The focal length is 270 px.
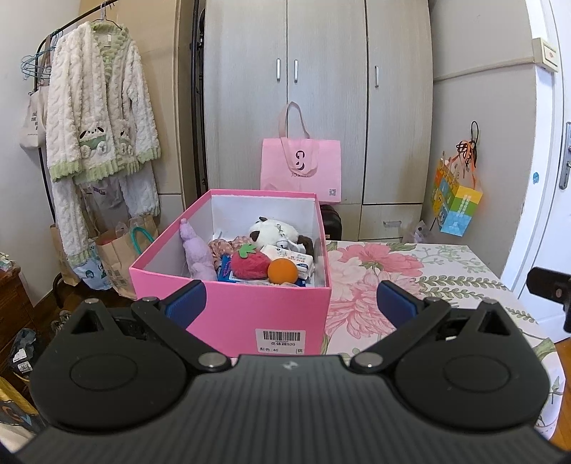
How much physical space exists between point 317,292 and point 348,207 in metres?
1.04

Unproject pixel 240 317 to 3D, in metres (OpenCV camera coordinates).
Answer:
(-0.046, 0.094, 0.241)

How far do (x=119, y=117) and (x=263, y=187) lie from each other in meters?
0.68

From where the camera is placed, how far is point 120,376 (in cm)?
4.6

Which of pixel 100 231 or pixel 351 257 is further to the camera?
pixel 100 231

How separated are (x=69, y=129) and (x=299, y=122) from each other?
2.947 ft

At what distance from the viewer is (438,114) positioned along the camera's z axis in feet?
3.52

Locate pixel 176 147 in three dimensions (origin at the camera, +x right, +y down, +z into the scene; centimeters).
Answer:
(-54.0, -34.7, 117.3)

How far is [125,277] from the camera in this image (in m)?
1.00

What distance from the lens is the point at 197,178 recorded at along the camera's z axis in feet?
4.26

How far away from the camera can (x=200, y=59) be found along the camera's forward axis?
3.477 ft

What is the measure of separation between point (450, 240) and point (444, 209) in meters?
0.22

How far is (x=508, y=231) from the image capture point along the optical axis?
628mm

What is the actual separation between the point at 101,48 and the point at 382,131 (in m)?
1.25

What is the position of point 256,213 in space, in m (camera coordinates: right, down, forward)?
(-0.061, -0.012, 0.502)

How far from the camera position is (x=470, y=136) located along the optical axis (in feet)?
2.71

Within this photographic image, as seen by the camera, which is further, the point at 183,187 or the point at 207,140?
the point at 183,187

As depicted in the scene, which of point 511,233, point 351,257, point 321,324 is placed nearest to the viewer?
point 321,324

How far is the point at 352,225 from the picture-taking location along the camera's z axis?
1.26 metres

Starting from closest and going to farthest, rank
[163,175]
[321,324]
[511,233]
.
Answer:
1. [321,324]
2. [511,233]
3. [163,175]

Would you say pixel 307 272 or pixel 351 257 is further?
pixel 351 257

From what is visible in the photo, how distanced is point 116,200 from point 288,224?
46.97 inches

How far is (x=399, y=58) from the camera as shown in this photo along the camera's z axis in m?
0.97
